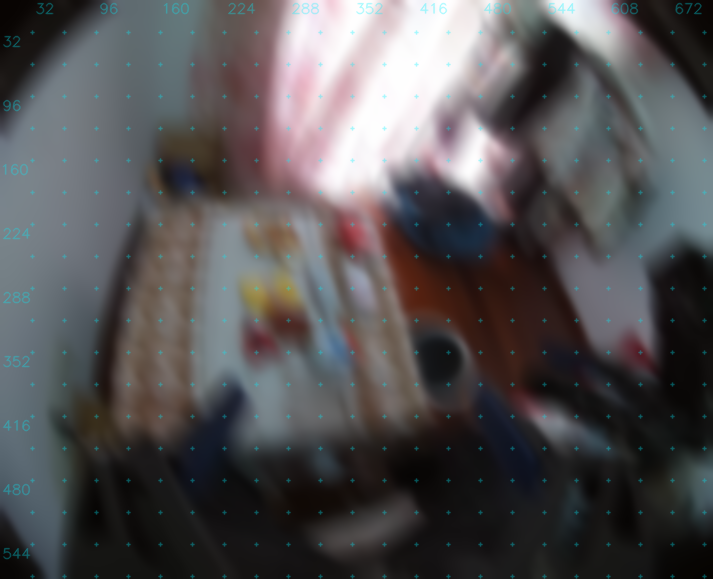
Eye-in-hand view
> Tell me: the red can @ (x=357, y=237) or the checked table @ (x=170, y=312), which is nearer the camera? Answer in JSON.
{"result": "checked table"}
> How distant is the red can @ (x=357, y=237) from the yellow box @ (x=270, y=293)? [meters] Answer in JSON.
{"result_m": 0.224}
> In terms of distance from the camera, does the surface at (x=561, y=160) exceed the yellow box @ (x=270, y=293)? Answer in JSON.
{"result": true}
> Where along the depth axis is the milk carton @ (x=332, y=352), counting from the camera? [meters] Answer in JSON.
{"result_m": 0.451}
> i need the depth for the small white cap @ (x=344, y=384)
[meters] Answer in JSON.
{"result_m": 0.442}
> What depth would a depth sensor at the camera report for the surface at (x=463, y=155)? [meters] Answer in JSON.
{"result_m": 1.383}
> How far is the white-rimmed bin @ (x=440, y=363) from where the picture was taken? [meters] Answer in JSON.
{"result_m": 0.900}
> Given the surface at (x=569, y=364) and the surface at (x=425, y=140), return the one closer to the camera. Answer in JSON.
{"result": "surface at (x=569, y=364)"}
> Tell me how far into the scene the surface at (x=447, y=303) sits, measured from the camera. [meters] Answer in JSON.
{"result_m": 1.286}
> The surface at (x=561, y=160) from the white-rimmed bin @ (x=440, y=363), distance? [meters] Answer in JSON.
{"result_m": 0.977}
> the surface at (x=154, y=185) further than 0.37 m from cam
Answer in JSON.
{"result": true}
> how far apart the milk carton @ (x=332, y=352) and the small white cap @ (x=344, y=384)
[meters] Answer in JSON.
{"result_m": 0.058}
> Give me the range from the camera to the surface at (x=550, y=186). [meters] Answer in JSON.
{"result_m": 1.033}
